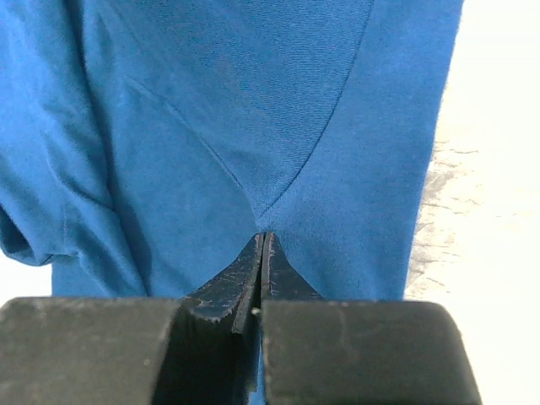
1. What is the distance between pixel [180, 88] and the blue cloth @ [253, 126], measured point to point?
Approximately 2.0 inches
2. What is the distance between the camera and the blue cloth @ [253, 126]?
Approximately 7.3 inches
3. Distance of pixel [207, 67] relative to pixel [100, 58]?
Approximately 2.7 inches
